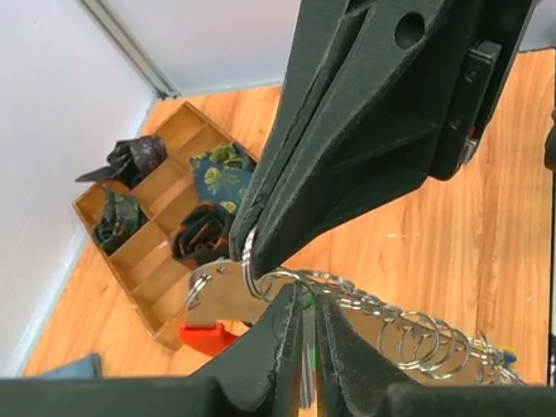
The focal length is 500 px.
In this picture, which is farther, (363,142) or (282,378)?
(363,142)

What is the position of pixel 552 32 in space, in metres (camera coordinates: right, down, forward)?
(0.394, -0.253, 0.693)

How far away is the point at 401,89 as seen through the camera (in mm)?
163

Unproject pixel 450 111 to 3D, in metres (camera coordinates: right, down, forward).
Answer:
(0.059, -0.033, 0.167)

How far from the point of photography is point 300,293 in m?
0.140

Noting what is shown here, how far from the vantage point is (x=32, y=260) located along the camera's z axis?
0.794 meters

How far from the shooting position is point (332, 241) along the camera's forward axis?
632 millimetres

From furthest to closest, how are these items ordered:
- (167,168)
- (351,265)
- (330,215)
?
1. (167,168)
2. (351,265)
3. (330,215)

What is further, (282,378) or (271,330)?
(271,330)

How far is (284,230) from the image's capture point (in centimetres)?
14.5

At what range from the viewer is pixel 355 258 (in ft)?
1.982

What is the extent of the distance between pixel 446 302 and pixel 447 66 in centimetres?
41.8

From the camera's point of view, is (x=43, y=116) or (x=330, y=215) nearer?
(x=330, y=215)

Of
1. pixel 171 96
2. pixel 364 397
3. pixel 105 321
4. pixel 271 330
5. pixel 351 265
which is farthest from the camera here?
pixel 171 96

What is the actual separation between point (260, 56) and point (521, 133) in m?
0.472

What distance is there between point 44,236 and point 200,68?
41.2 centimetres

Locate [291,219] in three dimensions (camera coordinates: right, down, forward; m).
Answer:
(0.004, 0.003, 0.145)

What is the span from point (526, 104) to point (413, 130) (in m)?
0.545

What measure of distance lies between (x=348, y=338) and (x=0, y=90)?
80.7 cm

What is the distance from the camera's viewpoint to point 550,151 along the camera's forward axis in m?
0.431

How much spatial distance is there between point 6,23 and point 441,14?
813 mm

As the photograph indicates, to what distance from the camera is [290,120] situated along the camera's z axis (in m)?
0.144

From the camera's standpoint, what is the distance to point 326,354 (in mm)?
93
